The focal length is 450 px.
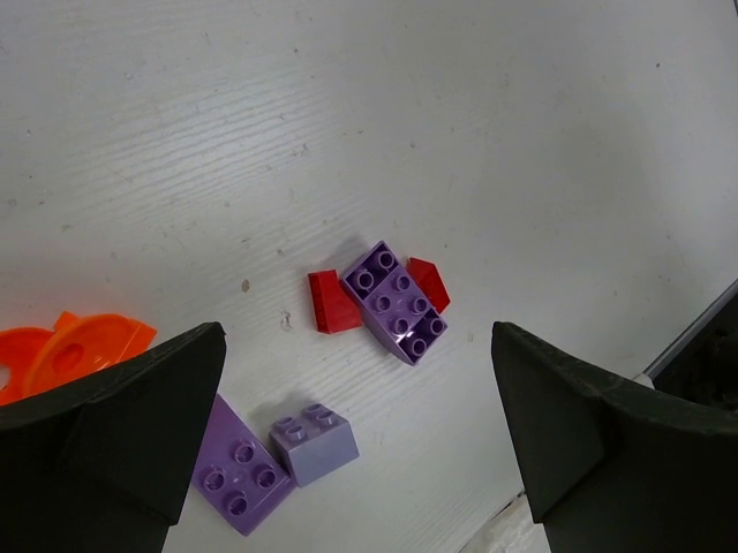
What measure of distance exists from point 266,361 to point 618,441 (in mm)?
179

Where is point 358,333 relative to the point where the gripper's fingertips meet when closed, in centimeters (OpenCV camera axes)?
(-0.2, 1.2, 10.0)

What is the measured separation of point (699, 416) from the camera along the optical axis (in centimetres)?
7.0

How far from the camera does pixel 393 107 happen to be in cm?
26.4

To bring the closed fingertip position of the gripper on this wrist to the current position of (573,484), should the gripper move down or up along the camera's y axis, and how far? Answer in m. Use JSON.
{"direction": "down", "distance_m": 0.024}

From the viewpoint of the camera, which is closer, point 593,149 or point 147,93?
point 147,93

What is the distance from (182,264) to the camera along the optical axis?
0.209 meters

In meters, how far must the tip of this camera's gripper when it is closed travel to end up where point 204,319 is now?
0.097

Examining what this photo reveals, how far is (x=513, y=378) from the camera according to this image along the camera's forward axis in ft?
0.420

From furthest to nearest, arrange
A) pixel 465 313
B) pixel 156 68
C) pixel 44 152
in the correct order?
pixel 465 313 → pixel 156 68 → pixel 44 152

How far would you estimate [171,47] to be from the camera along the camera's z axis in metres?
0.208

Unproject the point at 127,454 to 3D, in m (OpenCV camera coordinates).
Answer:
(-0.051, 0.036, 0.093)

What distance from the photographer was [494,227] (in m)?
0.297

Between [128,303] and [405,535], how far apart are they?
0.198 meters

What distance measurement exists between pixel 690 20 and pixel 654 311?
0.276 meters

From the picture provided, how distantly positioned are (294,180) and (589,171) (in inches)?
9.32

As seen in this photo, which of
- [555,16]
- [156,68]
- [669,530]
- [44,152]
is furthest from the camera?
[555,16]

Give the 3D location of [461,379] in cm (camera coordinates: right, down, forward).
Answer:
(5.6, 6.1, 28.2)

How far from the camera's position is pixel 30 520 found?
69 millimetres

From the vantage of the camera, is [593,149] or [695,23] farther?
[695,23]

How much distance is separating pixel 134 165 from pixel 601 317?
32.9cm

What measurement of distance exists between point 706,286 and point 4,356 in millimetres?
517

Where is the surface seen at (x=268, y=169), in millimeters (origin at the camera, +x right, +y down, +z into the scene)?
(-53, -57, 228)

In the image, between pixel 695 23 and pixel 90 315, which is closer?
pixel 90 315

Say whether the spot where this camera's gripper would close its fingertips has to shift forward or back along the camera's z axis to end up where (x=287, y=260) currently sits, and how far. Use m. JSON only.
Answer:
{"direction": "forward", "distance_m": 0.083}

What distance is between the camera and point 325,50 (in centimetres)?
24.4

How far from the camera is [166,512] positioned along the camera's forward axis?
111 millimetres
